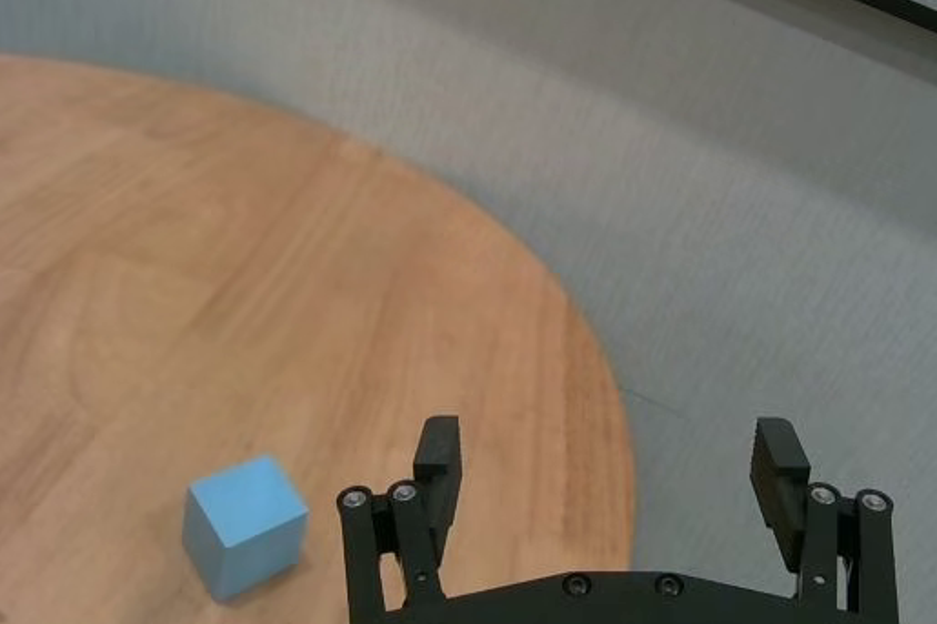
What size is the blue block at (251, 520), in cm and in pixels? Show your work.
Real size ~ 4.4 cm
Edges: (187, 554), (298, 496)
Size in pixels = sqrt((298 - 187)**2 + (554 - 496)**2) = 125 px
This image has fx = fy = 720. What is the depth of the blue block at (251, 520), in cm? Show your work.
Distance = focal length * real size / size in pixels = 720 * 4.4 / 125 = 25.3 cm
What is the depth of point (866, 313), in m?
0.539
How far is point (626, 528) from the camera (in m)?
0.332
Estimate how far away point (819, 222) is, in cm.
52.2
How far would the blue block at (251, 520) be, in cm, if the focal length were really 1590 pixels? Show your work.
Distance = focal length * real size / size in pixels = 1590 * 4.4 / 125 = 56.0 cm
